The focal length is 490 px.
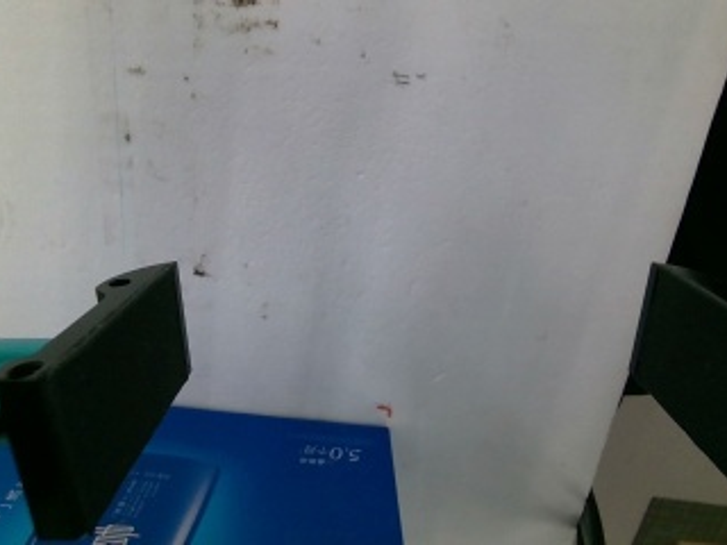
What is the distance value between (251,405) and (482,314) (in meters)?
0.148

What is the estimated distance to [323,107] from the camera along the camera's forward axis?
245 millimetres

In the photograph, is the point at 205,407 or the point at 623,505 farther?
the point at 623,505

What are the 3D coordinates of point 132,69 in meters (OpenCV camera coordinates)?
(-0.111, -0.098, 0.237)

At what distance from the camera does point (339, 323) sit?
0.927 ft

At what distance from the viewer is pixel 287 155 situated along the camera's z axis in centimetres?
25.2

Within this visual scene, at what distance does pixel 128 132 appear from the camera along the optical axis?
246mm

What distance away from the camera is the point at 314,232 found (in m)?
0.265

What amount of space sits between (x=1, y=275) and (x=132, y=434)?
0.249 meters

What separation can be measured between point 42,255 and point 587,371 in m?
0.318

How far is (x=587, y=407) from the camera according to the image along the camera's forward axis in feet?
1.001

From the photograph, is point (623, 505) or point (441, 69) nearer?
point (441, 69)

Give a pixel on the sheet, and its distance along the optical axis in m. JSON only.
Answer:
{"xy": [396, 205], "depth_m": 0.262}

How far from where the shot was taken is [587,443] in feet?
1.032

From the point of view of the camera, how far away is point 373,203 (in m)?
0.261

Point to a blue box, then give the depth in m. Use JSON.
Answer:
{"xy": [260, 487], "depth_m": 0.245}

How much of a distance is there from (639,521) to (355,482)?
136.0 cm

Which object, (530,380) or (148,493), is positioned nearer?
(148,493)

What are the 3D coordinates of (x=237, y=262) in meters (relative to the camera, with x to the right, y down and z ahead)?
(-0.069, -0.006, 0.269)
